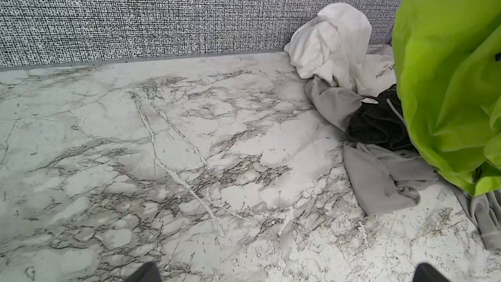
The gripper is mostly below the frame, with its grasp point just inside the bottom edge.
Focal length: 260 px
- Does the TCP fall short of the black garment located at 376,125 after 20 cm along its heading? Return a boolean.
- true
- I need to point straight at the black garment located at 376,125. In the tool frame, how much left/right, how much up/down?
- 6 in to the right, 5 in down
